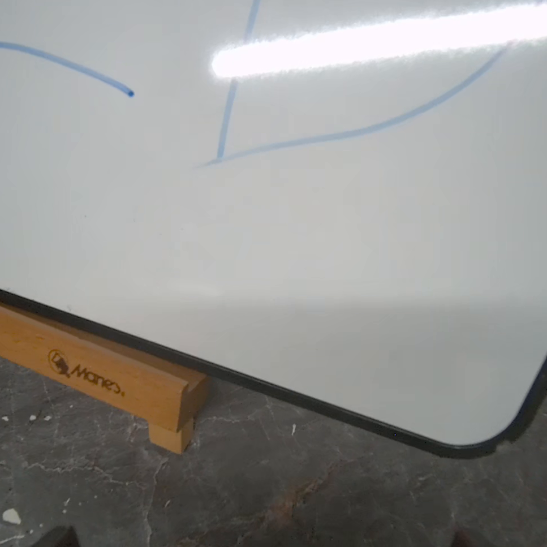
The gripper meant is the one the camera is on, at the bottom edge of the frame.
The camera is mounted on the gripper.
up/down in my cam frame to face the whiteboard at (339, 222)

Up

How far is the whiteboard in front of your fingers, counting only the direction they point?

About 7.3 cm

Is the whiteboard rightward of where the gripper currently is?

Yep

